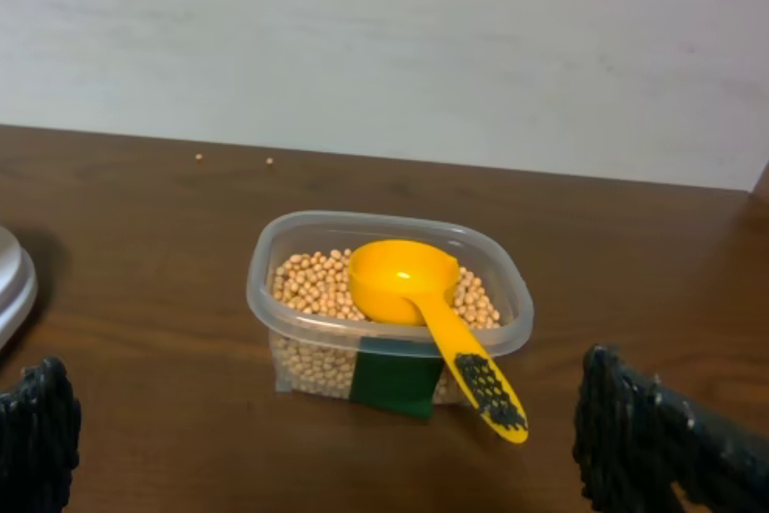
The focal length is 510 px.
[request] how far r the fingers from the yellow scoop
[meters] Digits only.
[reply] 0.224
